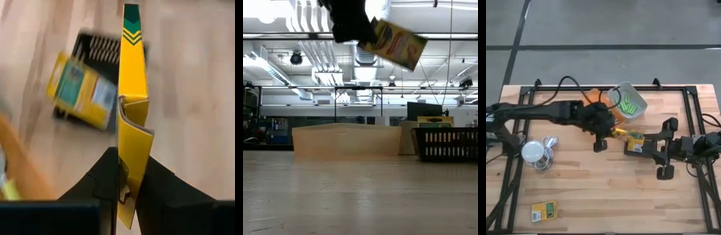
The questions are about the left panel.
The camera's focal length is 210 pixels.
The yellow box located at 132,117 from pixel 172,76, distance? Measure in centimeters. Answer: 33.8cm
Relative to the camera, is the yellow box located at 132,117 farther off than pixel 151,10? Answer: no
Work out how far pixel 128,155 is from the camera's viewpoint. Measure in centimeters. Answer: 7.3cm
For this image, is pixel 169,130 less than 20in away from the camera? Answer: yes
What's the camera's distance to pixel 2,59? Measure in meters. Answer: 0.358m
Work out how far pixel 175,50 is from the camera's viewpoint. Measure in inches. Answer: 16.2in
